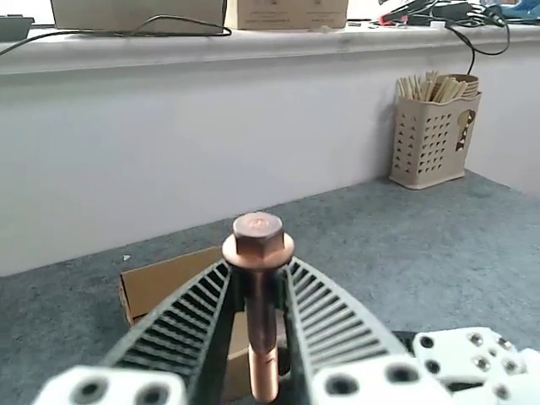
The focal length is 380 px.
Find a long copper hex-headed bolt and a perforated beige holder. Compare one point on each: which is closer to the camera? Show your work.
Long copper hex-headed bolt: at (257, 248), depth ≈ 11.9 cm
Perforated beige holder: at (432, 138), depth ≈ 67.5 cm
Comparison: 11.9 < 67.5
Closer: long copper hex-headed bolt
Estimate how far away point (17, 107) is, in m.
0.409
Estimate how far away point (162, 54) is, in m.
0.427
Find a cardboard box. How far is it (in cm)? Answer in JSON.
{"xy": [246, 14], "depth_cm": 51.4}
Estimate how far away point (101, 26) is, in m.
0.401
